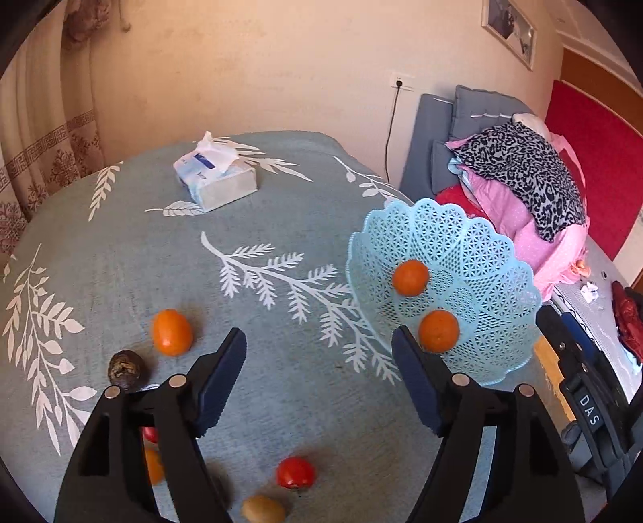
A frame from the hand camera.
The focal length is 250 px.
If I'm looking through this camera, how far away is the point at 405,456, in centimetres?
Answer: 14.3
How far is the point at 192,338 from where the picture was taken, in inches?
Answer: 7.4
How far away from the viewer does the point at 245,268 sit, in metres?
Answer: 0.258
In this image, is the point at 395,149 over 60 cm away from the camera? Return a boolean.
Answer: True
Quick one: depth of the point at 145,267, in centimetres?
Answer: 24.1
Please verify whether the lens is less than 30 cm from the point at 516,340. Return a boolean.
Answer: True
